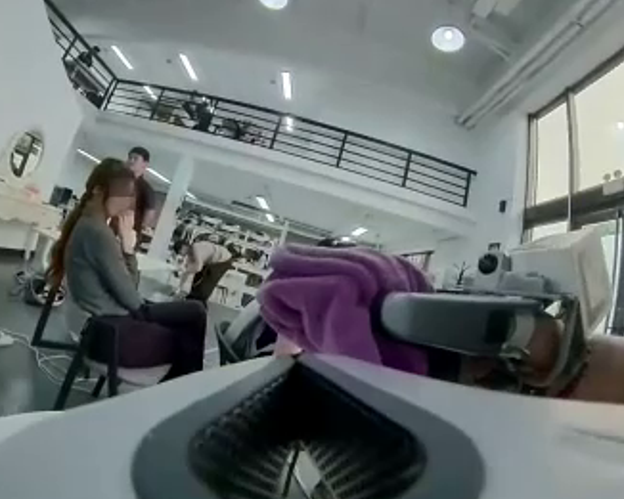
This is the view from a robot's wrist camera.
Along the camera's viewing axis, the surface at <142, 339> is 1.114 meters out.
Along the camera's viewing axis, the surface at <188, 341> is 1.380 meters out.
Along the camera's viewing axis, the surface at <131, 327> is 1.059 meters out.
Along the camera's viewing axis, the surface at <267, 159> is 4.784 meters out.
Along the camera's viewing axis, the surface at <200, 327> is 1.445 meters out.
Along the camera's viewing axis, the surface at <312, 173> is 4.861 meters out.
